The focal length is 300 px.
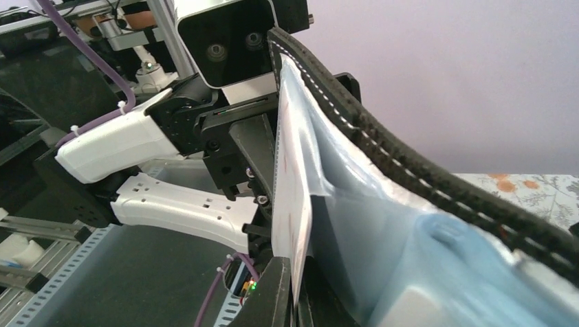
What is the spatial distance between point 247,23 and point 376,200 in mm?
100

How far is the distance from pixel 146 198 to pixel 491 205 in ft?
1.295

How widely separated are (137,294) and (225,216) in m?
0.269

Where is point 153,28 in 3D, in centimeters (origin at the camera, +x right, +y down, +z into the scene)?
(-32.1, -31.7, 69.3)

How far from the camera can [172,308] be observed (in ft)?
1.528

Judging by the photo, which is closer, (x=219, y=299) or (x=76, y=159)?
(x=76, y=159)

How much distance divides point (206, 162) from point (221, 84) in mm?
51

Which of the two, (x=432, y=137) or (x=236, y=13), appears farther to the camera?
(x=432, y=137)

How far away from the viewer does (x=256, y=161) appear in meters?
0.140

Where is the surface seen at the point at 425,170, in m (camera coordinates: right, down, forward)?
(0.026, 0.001, 0.057)

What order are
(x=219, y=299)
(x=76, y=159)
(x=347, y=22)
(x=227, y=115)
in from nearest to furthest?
1. (x=227, y=115)
2. (x=76, y=159)
3. (x=219, y=299)
4. (x=347, y=22)

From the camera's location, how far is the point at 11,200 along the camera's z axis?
89.08 inches

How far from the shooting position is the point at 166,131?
0.921 feet

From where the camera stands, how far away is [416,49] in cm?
49.1

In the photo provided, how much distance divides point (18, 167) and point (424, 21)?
3.488m

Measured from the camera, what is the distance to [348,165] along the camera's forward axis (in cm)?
7.1

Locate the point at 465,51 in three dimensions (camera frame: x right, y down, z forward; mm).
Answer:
(284, -180, 473)

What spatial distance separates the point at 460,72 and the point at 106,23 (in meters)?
0.753

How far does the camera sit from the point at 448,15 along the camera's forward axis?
17.61 inches

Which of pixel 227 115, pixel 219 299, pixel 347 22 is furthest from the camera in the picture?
pixel 347 22

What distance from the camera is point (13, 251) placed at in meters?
0.623

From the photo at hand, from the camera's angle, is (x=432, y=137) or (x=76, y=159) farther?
(x=432, y=137)

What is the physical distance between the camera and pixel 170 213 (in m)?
0.373
